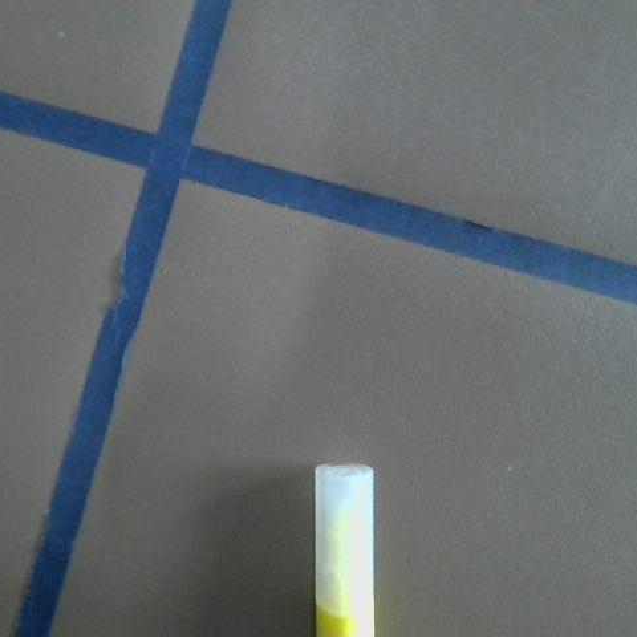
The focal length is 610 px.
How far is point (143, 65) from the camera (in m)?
0.18
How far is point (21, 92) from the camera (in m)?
0.18
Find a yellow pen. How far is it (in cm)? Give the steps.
Location: (343, 485)
Opposite edges: (315, 550), (372, 550)
Apparent size = 372 − 315 = 57 px
True size ≈ 1.6 cm
Depth = focal length × true size ÷ apparent size = 610 × 1.6 ÷ 57 = 17.1 cm
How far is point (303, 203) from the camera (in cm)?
17.4
